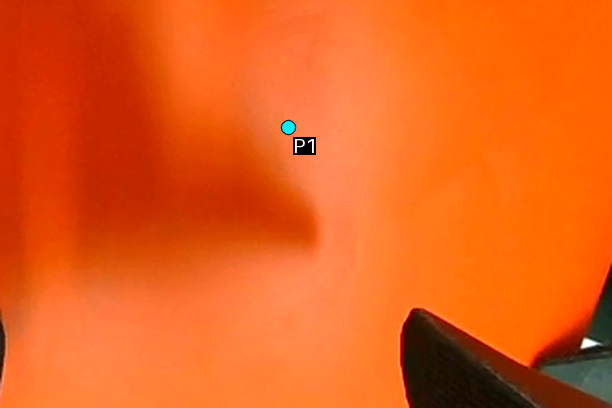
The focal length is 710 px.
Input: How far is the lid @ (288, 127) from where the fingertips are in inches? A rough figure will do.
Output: approximately 2 inches
